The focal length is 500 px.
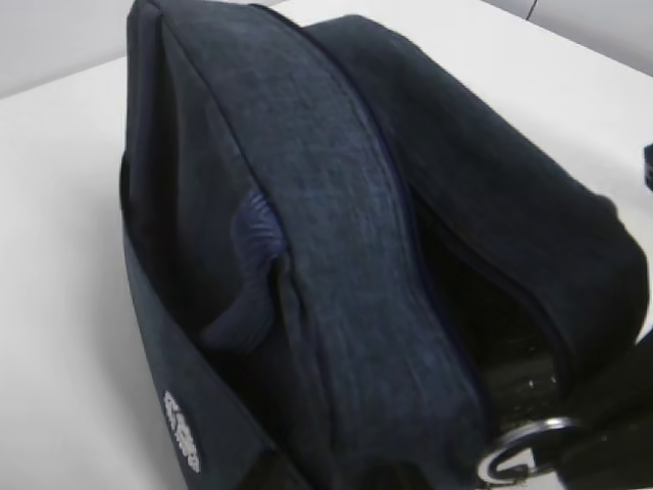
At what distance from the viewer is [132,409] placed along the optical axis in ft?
0.875

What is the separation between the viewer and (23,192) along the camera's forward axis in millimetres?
360

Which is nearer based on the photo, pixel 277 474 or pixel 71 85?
pixel 277 474

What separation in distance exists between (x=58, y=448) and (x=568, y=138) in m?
0.511

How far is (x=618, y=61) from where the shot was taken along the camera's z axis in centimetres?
68.3

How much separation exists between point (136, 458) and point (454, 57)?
55.0 cm

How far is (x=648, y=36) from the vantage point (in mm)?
651

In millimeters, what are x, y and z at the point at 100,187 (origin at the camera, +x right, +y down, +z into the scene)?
(-168, -31, 376)

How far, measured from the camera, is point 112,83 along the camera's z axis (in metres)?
0.471

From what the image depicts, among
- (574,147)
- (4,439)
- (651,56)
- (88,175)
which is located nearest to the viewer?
(4,439)

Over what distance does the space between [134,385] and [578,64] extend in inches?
25.42

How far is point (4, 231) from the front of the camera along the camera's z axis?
1.094 ft

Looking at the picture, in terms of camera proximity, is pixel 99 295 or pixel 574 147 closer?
pixel 99 295

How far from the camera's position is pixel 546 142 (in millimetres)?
511

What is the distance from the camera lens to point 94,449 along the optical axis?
250 mm

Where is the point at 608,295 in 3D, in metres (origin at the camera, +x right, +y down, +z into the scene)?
(0.082, 0.019, 0.147)

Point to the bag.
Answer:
[347,234]

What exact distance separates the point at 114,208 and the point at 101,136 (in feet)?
0.288
